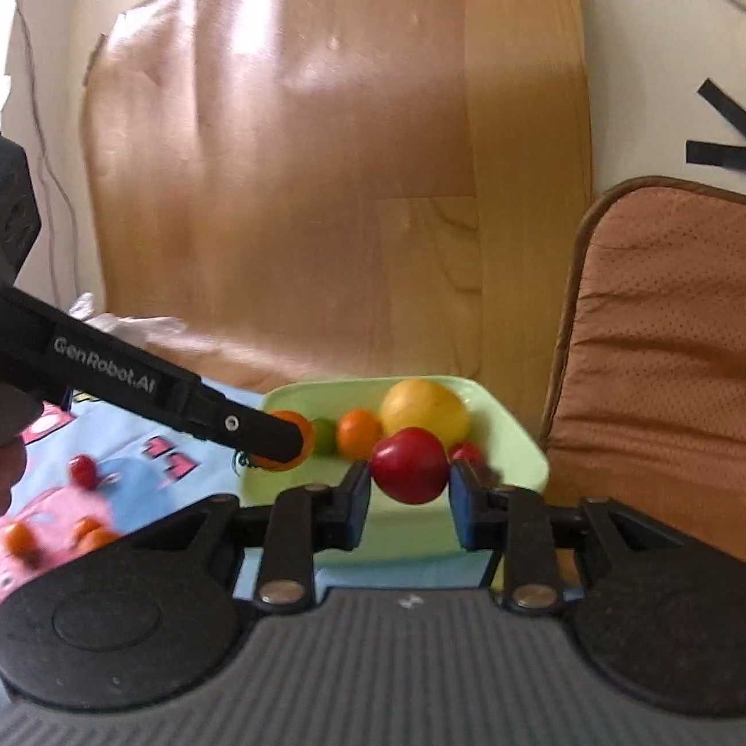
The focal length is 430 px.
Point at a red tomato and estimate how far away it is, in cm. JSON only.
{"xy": [409, 465], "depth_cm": 14.0}
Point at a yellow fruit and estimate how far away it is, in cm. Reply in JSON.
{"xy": [426, 410], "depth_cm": 29.6}
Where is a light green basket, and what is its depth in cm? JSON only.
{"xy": [516, 436], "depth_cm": 26.9}
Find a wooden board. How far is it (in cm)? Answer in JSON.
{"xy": [331, 189], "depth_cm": 35.5}
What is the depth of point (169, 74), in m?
0.38
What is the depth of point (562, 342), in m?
0.33
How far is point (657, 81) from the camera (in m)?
0.22
